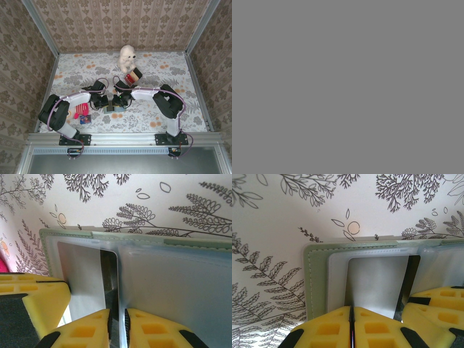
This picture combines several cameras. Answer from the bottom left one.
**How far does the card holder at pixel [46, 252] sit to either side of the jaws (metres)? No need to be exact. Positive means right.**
-0.06

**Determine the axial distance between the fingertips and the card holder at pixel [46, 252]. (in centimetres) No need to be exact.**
5

